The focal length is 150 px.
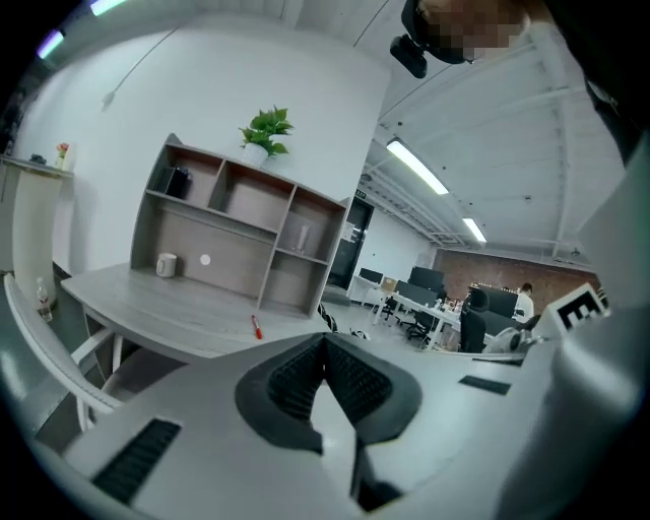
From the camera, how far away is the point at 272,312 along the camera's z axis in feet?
2.06

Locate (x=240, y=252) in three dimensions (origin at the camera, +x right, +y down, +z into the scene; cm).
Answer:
(-39.7, -3.7, 66.3)

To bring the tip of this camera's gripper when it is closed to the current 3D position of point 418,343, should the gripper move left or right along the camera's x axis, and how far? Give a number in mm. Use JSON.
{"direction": "right", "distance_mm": 1829}

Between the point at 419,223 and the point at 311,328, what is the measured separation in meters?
5.00

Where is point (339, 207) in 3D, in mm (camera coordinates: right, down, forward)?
(69, -250, 703)

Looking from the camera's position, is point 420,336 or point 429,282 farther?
point 420,336

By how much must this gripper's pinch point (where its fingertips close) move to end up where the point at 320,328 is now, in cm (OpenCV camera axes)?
(-2.9, 24.2, 51.8)

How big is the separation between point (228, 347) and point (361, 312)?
12.173ft

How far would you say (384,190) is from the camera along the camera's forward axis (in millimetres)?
3443

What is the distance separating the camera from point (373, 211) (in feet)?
13.53

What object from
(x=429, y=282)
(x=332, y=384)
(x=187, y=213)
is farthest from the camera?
(x=429, y=282)

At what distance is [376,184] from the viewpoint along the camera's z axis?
3310 mm

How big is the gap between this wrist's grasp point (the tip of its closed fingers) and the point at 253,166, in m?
0.65

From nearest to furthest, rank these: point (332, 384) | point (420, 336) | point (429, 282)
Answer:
1. point (332, 384)
2. point (429, 282)
3. point (420, 336)

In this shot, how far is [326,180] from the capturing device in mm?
764

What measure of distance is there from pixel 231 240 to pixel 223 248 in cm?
5.1

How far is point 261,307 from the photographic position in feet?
2.07

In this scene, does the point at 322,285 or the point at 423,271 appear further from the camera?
the point at 423,271

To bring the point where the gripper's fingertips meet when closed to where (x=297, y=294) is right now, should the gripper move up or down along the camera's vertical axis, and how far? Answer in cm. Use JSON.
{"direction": "down", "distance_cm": 12.5}

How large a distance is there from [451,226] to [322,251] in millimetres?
4757

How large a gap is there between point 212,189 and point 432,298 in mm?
2713

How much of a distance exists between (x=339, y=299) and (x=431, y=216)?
330.6 cm

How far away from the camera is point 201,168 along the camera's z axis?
536 mm

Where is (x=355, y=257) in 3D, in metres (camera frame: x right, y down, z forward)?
(0.850, -0.077, 4.179)

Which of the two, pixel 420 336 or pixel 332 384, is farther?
pixel 420 336

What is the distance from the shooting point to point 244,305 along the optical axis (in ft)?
1.94

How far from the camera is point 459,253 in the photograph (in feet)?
13.82
